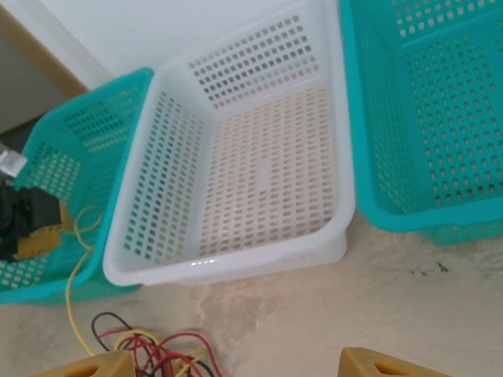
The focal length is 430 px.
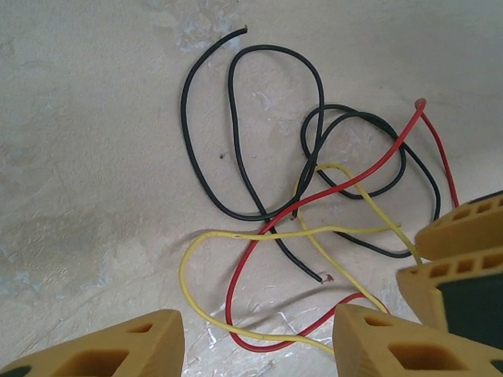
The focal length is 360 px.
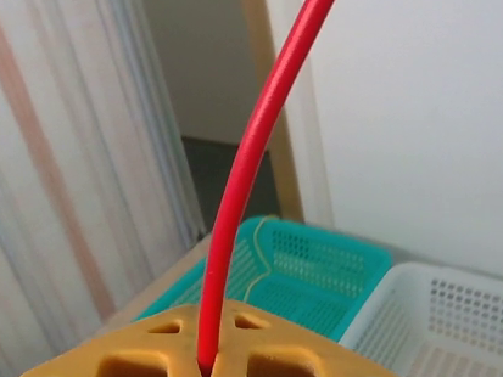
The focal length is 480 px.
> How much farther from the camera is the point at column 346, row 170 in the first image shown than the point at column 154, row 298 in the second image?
15.6 centimetres
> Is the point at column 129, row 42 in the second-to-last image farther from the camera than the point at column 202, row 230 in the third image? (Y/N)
N
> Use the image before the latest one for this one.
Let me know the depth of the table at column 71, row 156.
19.2 centimetres
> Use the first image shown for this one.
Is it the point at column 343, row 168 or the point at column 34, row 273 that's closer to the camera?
the point at column 343, row 168
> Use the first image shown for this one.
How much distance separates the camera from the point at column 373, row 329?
37.7 centimetres
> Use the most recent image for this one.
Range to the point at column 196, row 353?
7.3 centimetres
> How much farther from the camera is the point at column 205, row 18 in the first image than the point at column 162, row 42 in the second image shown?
46.9 centimetres
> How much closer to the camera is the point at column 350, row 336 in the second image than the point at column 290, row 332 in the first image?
33.4 centimetres
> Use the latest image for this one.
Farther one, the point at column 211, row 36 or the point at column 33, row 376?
the point at column 211, row 36
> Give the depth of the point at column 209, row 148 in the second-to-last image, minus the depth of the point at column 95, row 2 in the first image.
-45.9 centimetres
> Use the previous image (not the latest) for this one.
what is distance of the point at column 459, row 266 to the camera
15.8 centimetres
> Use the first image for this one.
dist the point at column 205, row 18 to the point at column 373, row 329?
52.8 centimetres
